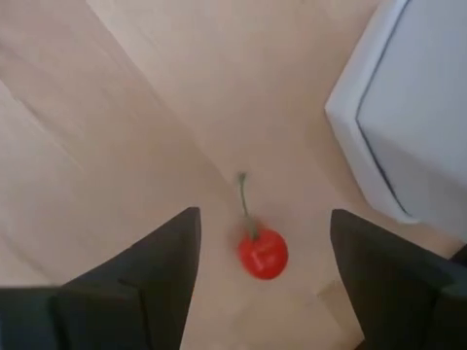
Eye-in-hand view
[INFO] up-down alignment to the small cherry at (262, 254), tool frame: Down: 4 centimeters.
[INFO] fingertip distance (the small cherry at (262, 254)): 5 centimeters.
